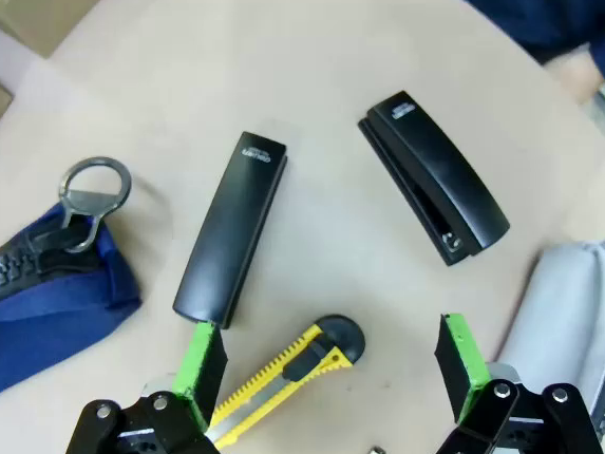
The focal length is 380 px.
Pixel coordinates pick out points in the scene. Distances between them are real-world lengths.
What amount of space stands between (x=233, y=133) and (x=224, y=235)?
3.13 inches

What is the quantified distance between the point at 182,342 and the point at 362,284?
0.409 ft

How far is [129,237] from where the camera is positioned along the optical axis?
0.238 metres

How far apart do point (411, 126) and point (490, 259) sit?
0.118 metres

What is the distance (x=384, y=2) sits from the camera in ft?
0.907

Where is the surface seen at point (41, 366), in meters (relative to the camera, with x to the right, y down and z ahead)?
(-0.179, 0.095, 0.208)

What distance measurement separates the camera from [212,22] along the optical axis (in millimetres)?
260

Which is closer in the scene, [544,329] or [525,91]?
[544,329]

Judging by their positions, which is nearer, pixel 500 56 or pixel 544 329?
pixel 544 329

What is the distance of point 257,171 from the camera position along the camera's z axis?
0.218m

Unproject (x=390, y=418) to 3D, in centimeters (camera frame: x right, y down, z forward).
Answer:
(6.1, 13.4, 24.2)

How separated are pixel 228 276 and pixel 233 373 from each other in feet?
0.240

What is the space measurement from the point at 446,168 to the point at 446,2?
181 mm

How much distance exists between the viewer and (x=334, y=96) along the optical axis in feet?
0.860

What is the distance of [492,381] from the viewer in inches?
3.69

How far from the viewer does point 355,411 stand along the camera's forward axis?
0.788 ft

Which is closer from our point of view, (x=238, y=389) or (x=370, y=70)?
(x=238, y=389)

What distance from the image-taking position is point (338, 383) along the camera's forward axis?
0.790ft

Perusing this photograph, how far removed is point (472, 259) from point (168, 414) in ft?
0.769

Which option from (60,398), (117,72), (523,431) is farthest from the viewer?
(117,72)

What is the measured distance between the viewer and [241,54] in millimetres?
259

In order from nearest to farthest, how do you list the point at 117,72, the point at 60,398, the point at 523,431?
the point at 523,431 < the point at 60,398 < the point at 117,72

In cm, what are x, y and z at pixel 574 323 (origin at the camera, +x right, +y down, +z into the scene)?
(18.6, 6.6, 21.1)
